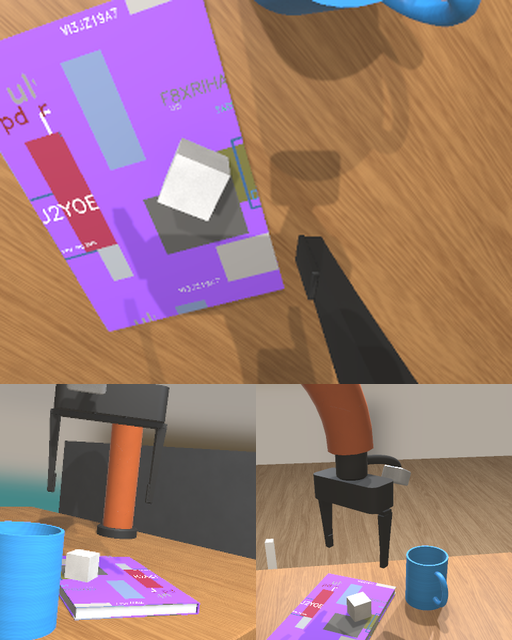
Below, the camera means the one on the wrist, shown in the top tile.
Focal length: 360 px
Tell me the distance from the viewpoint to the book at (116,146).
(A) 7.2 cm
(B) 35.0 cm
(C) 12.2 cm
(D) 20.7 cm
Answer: D
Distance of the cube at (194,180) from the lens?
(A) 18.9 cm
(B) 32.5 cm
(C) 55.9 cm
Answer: A
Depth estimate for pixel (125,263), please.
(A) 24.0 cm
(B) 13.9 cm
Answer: A
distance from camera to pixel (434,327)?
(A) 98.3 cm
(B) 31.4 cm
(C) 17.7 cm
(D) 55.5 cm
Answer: B
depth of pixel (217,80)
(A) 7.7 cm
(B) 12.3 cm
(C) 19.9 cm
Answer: C
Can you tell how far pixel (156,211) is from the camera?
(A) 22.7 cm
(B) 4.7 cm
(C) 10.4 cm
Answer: A
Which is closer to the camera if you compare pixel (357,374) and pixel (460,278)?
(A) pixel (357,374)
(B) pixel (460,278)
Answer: A
